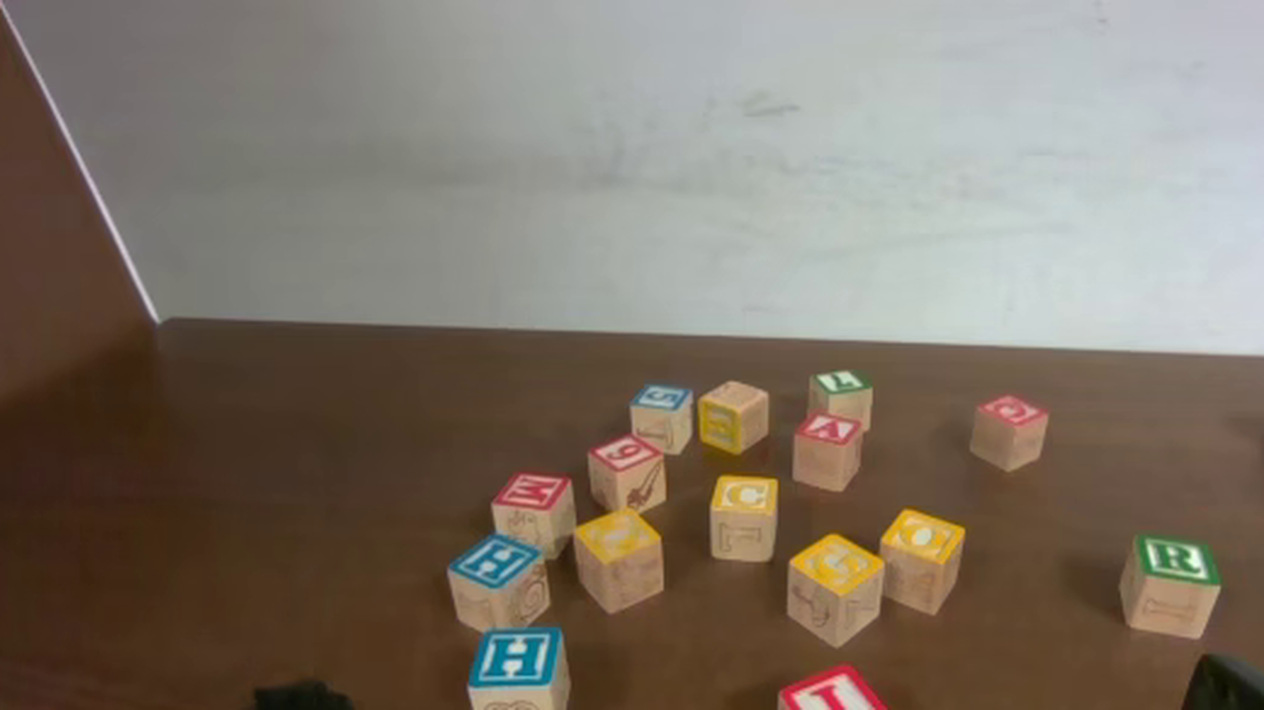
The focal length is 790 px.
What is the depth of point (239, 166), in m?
0.616
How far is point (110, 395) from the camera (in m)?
0.555
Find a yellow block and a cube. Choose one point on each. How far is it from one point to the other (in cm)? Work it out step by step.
Yellow block: pixel (834, 562), depth ~ 34.2 cm
Cube: pixel (516, 684), depth ~ 28.4 cm
Gap across the image ~ 12.6 cm
Depth gap = 34.2 - 28.4 = 5.8 cm
Total distance = sqrt(gap across the image**2 + depth gap**2) = sqrt(12.6**2 + 5.8**2) = 13.9 cm
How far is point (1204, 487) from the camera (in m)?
0.448
